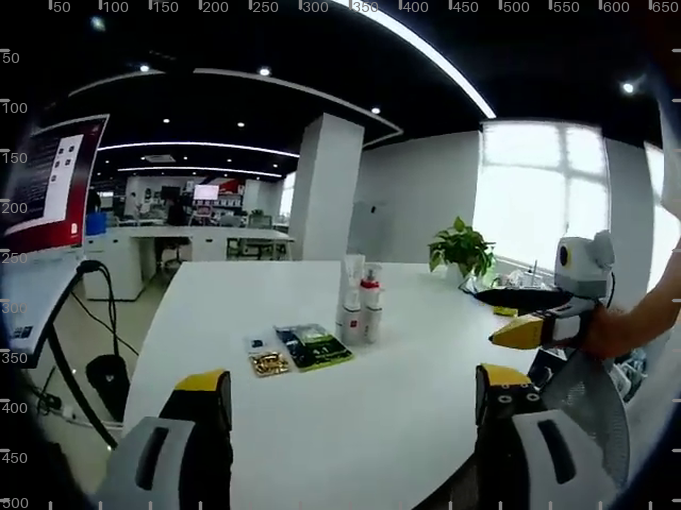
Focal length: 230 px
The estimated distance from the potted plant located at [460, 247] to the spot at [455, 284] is 0.21 m.
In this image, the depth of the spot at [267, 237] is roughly 2.45 m.
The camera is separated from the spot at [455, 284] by 1.14 m.
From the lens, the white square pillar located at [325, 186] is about 2.82 m away.
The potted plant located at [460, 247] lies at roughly 1.07 m from the camera.
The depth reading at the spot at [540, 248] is 1.75 m.
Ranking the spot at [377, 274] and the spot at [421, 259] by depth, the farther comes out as the spot at [421, 259].
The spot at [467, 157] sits 2.36 m from the camera.
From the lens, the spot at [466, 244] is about 1.06 m away.
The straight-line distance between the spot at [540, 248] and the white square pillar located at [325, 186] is 2.72 m.
